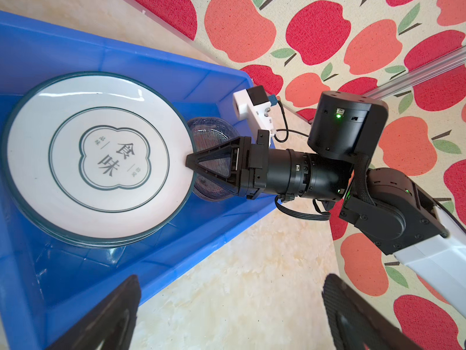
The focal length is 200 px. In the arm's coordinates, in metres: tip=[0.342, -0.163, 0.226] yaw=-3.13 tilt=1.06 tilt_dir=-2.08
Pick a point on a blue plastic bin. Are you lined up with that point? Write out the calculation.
Blue plastic bin: pixel (51, 278)
Where the gripper would land if lowered vertically: (115, 269)
Error right in the picture ≈ -0.056 m
Error up in the picture ≈ -0.006 m
Picture right, in the arm's axes = (cos(yaw), sin(yaw)) = (cos(-3.13), sin(-3.13)) = (-1.000, -0.012)
Picture up, in the arm's axes = (-sin(yaw), cos(yaw)) = (0.012, -1.000)
Move = error right · picture right + error up · picture up = -0.056 · (-1.000, -0.012) + (-0.006) · (0.012, -1.000) = (0.056, 0.007) m
Target = tip + move = (0.342, -0.163) + (0.056, 0.007) = (0.398, -0.156) m
Length of the move = √(0.056² + 0.007²) = 0.056 m
Lined up (within 0.02 m)? 0.056 ≥ 0.02, so no
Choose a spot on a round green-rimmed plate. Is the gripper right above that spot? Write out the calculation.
Round green-rimmed plate: pixel (98, 143)
Where the gripper would land if lowered vertically: (115, 269)
Error right in the picture ≈ -0.054 m
Error up in the picture ≈ 0.118 m
Picture right, in the arm's axes = (cos(yaw), sin(yaw)) = (cos(-3.13), sin(-3.13)) = (-1.000, -0.012)
Picture up, in the arm's axes = (-sin(yaw), cos(yaw)) = (0.012, -1.000)
Move = error right · picture right + error up · picture up = -0.054 · (-1.000, -0.012) + 0.118 · (0.012, -1.000) = (0.055, -0.117) m
Target = tip + move = (0.342, -0.163) + (0.055, -0.117) = (0.397, -0.280) m
Length of the move = √(0.055² + (-0.117)²) = 0.129 m
Lined up (within 0.02 m)? 0.129 ≥ 0.02, so no
